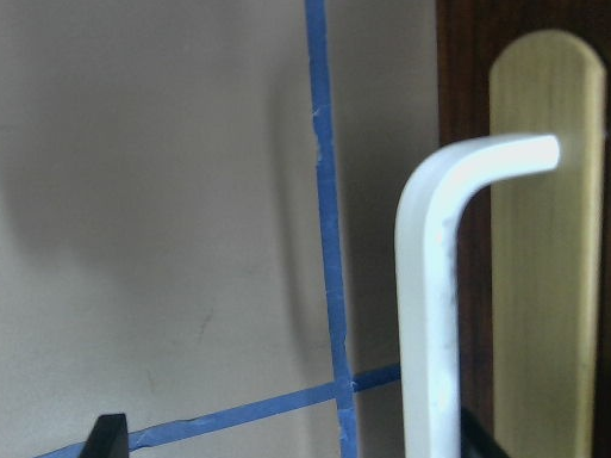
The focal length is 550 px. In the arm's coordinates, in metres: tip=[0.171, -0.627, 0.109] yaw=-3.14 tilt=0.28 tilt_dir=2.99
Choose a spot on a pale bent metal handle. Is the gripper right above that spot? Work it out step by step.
Pale bent metal handle: at (424, 336)
Where the gripper would land: (198, 315)
Gap right in the picture ≈ 0.032 m
Gap up in the picture ≈ 0.032 m (measured in the arm's xy plane; from this camera angle, the point appears below the landing spot)
Picture right, in the arm's axes = (cos(yaw), sin(yaw)) = (cos(-3.14), sin(-3.14)) = (-1.000, -0.002)
Picture up, in the arm's axes = (-sin(yaw), cos(yaw)) = (0.002, -1.000)
Move = gap right * picture right + gap up * picture up = 0.032 * (-1.000, -0.002) + 0.032 * (0.002, -1.000) = (-0.032, -0.032) m
Target = tip + move = (0.171, -0.627) + (-0.032, -0.032) = (0.139, -0.659) m
Distance to move = sqrt((-0.032)^2 + (-0.032)^2) = 0.045 m
Lined up (within 0.02 m)? 0.045 >= 0.02, so no
